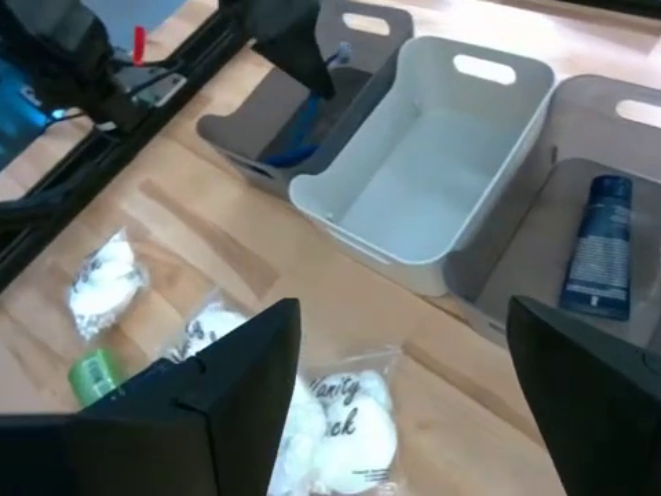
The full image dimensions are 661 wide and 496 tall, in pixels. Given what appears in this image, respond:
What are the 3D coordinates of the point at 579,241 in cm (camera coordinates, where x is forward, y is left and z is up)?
(31.4, -18.3, 0.5)

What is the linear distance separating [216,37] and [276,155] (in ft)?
0.858

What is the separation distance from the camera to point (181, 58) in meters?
0.619

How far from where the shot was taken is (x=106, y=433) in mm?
43

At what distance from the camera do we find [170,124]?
1.900 ft

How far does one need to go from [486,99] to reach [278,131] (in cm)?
22.4

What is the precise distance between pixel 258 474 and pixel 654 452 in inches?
2.52

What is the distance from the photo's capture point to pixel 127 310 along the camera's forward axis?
45.6 centimetres

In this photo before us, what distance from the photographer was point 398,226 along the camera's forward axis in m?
0.393

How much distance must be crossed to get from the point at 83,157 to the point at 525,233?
0.528 metres

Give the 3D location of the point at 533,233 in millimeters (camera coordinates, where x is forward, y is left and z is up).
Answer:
(347, -163, 12)

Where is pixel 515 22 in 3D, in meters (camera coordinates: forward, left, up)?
(0.464, -0.200, 0.243)

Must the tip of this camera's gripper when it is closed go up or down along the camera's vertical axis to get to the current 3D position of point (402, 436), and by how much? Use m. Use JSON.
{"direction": "down", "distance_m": 0.115}

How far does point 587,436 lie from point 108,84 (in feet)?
1.876

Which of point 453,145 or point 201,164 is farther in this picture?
point 201,164

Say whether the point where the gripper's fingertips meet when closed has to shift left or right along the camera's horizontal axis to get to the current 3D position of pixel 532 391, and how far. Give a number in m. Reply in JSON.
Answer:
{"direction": "right", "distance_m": 0.026}

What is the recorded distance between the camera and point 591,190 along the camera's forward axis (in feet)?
1.060

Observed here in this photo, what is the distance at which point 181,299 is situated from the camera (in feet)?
1.443

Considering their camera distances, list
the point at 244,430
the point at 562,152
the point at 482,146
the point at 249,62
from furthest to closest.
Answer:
1. the point at 249,62
2. the point at 482,146
3. the point at 562,152
4. the point at 244,430

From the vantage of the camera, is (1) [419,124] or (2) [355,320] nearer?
(2) [355,320]

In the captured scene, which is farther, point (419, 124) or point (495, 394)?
point (419, 124)

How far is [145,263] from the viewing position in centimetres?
47.8

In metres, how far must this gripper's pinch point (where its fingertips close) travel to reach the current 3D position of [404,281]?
0.243

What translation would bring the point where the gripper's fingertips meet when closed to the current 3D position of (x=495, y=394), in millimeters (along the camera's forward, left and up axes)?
(196, -94, -84)

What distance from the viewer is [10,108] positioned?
2371mm

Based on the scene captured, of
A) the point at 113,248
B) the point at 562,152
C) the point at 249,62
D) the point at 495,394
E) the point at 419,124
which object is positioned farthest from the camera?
the point at 249,62

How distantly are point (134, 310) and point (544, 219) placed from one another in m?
0.386
